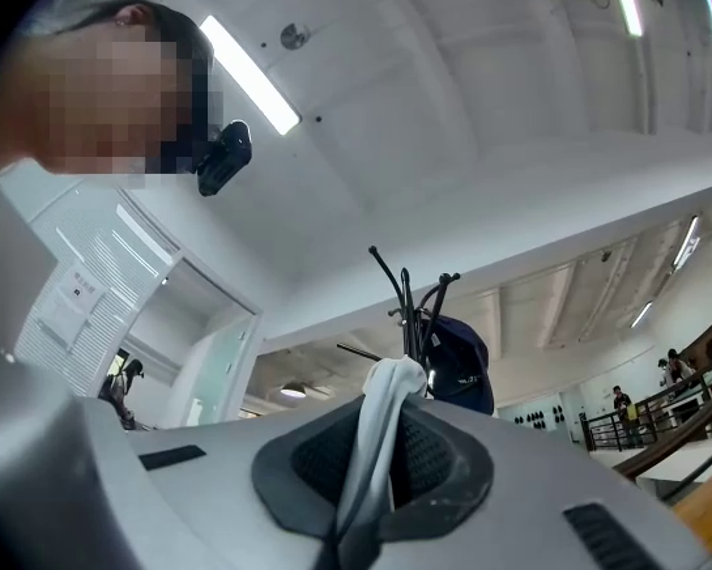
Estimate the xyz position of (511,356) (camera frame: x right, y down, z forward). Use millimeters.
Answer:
(4406, 2034, 4417)

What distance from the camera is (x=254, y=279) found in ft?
6.724

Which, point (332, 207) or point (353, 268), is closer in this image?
point (353, 268)

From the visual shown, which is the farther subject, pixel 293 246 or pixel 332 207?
pixel 293 246

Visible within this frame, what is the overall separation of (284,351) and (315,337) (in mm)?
3204

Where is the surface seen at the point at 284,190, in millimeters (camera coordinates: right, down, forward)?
(-892, -1153, 2266)

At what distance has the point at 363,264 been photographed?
178.2cm

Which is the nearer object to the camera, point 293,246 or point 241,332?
point 241,332

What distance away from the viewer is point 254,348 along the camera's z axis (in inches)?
68.75

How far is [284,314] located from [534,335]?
221.82 inches

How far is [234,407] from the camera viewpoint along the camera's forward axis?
1.360 metres

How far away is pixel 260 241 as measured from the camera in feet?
7.553

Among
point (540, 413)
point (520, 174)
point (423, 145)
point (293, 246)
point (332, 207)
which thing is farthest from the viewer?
point (540, 413)

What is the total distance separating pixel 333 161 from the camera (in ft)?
6.791

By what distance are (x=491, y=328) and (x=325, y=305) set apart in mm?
3996

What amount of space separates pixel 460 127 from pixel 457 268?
1731 mm

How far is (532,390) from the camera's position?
359.6 centimetres

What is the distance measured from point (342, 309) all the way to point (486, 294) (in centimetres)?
301.1

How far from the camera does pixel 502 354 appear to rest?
4495mm

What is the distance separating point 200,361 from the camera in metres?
2.035

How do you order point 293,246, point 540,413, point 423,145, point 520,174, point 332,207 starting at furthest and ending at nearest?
point 540,413 → point 293,246 → point 332,207 → point 423,145 → point 520,174

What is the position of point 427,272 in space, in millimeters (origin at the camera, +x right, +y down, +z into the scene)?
(475, -85, 1253)

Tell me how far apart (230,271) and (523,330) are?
18.609 ft
